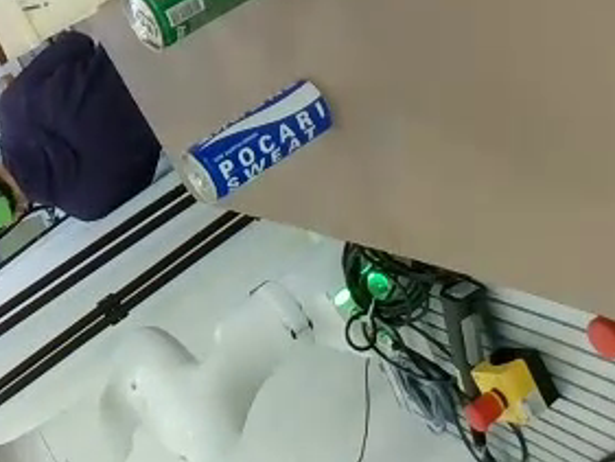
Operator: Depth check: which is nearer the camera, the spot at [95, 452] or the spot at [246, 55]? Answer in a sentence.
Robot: Comparing how far the spot at [95, 452] and the spot at [246, 55] are from the camera, the nearer is the spot at [246, 55].
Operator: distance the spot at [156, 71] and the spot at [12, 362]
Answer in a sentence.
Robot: The real-world distance between the spot at [156, 71] and the spot at [12, 362] is approximately 925 mm.
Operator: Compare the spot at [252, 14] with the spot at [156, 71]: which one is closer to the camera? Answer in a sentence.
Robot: Depth-wise, of the spot at [252, 14] and the spot at [156, 71], the nearer is the spot at [252, 14].
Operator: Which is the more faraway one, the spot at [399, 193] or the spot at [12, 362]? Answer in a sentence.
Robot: As for the spot at [399, 193] and the spot at [12, 362], the farther away is the spot at [12, 362].
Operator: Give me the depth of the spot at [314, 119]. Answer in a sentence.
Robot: The spot at [314, 119] lies at roughly 697 mm from the camera.
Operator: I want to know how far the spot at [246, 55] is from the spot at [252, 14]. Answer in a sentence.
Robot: distance from the spot at [246, 55] to the spot at [252, 14] is roughly 73 mm
